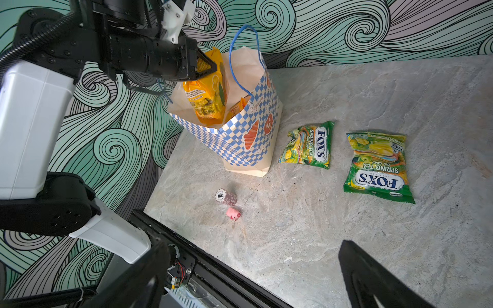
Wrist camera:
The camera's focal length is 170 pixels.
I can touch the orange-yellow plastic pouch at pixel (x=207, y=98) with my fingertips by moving one hundred three millimetres to the left, nine millimetres up and three hundred fifty-one millimetres forward.
